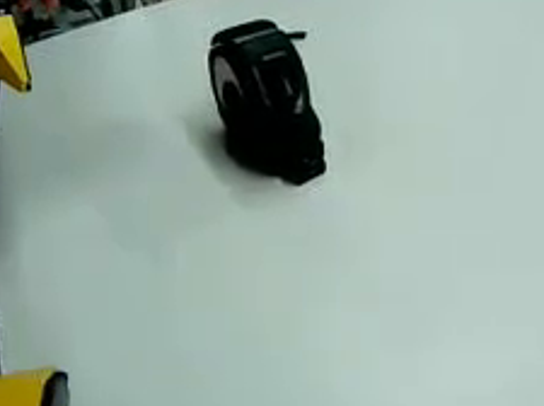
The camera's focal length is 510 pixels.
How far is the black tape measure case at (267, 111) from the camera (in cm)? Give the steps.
Actual span: about 10.3 cm
Endpoints: (244, 26), (286, 180)
Span in the image = sqrt((286 - 244)^2 + (180 - 26)^2) = 160 px
Distance = focal length * actual span / span in the image = 510 * 10.3 / 160 = 32.8 cm
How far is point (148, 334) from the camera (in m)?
0.226
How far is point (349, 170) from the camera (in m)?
0.337
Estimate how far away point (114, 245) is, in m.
0.277
